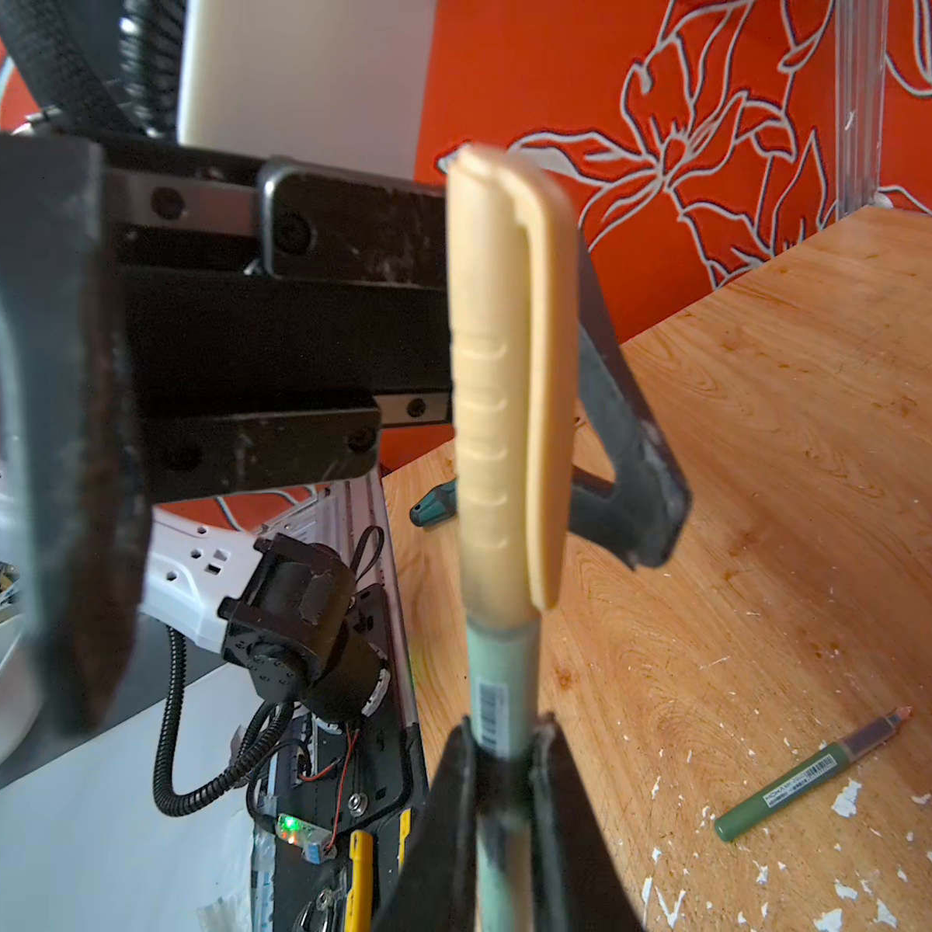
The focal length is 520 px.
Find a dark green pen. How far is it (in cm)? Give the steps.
Position in the image: (836, 759)
Endpoints: (716, 832), (912, 709)
Apparent size = √((912 − 716)² + (832 − 709)²) = 231 px
Real size ≈ 12.7 cm
Depth = focal length × real size ÷ apparent size = 520 × 12.7 ÷ 231 = 28.6 cm
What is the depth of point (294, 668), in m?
0.350
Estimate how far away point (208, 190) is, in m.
0.093
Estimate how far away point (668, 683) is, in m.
0.355
